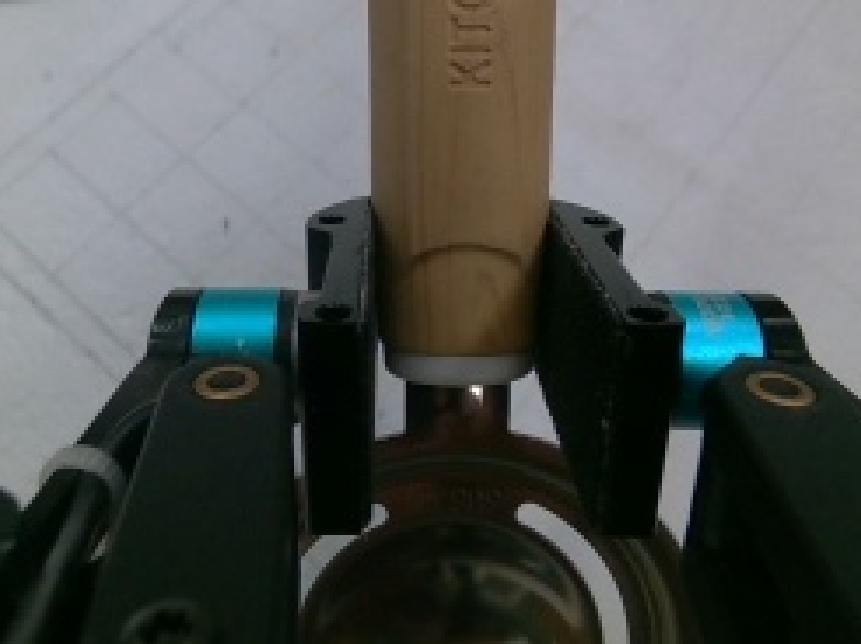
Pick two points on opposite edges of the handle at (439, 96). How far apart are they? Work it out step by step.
Real size ≈ 2.0 cm
Endpoints: (372, 96), (551, 96)
Size in pixels = 551 − 372 = 179 px
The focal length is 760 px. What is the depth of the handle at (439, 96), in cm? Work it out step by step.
Distance from the camera = focal length × real size / size in pixels = 760 × 2.0 / 179 = 8.5 cm
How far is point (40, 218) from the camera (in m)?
0.17
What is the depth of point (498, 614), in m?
0.08
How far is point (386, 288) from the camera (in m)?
0.09
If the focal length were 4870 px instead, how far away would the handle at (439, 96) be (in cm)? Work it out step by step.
Distance from the camera = focal length × real size / size in pixels = 4870 × 2.0 / 179 = 54.4 cm
